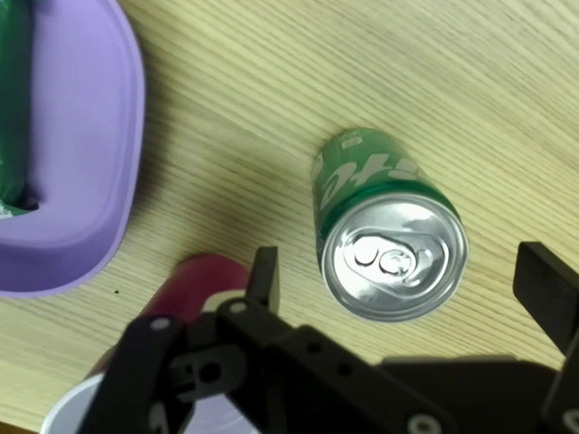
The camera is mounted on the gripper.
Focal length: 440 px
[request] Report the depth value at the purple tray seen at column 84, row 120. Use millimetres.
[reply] About 240 mm
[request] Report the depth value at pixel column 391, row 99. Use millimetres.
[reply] About 238 mm
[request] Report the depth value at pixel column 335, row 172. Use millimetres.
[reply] About 191 mm
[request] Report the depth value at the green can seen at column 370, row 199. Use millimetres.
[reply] About 152 mm
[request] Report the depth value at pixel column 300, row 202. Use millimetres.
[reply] About 261 mm
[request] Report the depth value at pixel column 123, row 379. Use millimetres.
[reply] About 89 mm
